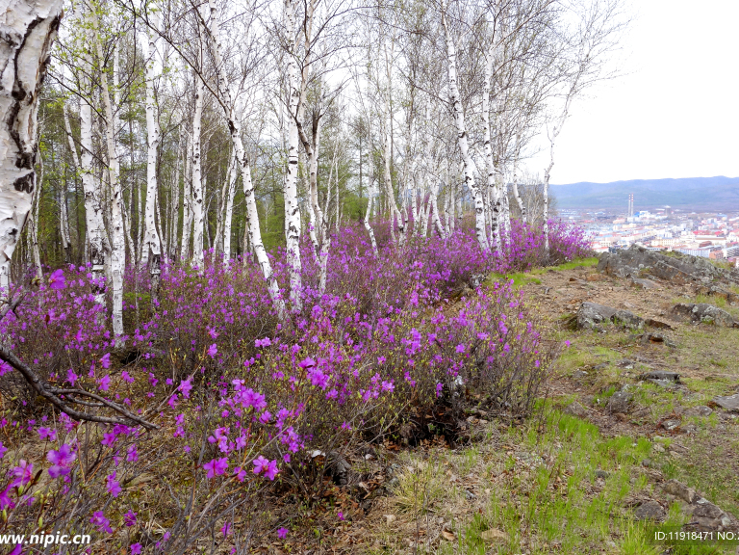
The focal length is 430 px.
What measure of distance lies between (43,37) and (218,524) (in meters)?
2.61

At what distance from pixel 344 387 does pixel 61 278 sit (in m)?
1.86

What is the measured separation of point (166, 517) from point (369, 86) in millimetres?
13509

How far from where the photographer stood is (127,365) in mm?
5451

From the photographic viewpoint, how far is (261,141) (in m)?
16.0

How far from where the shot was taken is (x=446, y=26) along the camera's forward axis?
929 centimetres

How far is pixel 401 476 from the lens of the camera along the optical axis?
2.84 m

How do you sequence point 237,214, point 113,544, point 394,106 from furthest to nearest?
1. point 237,214
2. point 394,106
3. point 113,544

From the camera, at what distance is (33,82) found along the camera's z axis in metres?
1.39

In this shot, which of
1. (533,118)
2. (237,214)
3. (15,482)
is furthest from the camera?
(237,214)

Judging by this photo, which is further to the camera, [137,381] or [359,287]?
[359,287]

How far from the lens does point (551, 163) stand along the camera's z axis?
12.9 m

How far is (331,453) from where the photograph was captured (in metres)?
2.96

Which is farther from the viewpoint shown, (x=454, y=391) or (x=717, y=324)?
(x=717, y=324)

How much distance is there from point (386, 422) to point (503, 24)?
31.6 ft

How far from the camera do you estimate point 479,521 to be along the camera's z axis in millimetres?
2453

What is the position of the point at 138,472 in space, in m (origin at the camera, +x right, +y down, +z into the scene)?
(-1.31, 1.11, 2.47)

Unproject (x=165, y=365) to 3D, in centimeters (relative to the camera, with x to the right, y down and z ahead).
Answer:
(-230, 100, 493)

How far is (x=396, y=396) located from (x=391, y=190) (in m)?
8.37

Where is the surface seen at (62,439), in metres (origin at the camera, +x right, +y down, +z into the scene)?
(-1.78, 0.94, 2.53)

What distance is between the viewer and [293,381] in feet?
8.95

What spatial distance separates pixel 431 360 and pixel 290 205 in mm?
3172

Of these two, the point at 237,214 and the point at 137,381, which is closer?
the point at 137,381
